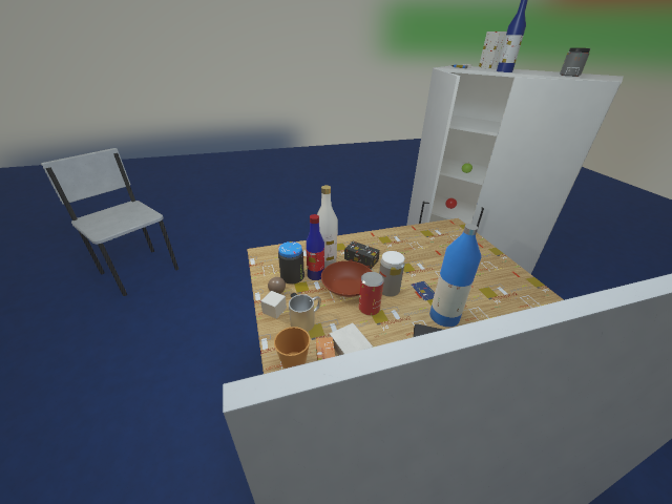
Operator: The mug at (303, 316) nearer to the lens than the spot at (353, 246)?
[1] Yes
[2] No
Robot: [1] Yes
Operator: Checking: how far is the spot at (293, 320) from my camera right now?
[1] 0.529 m
[2] 0.871 m
Robot: [2] 0.871 m
Operator: Does the cup at (291, 345) or the bottle at (328, 227) sit farther from the camera?
[1] the bottle
[2] the cup
Robot: [1] the bottle
Operator: what is distance between the bottle at (328, 227) and the cup at (291, 345)
[1] 1.429 m
[2] 0.931 m
[3] 0.607 m
[4] 0.395 m
Robot: [4] 0.395 m
Operator: Let me know the depth of the spot at (282, 277).
[1] 2.249 m
[2] 1.050 m
[3] 4.815 m
[4] 0.491 m
Robot: [2] 1.050 m
Operator: From this vantage point, how far off is the box at (361, 254)?
[1] 1.974 m
[2] 1.125 m
Robot: [2] 1.125 m
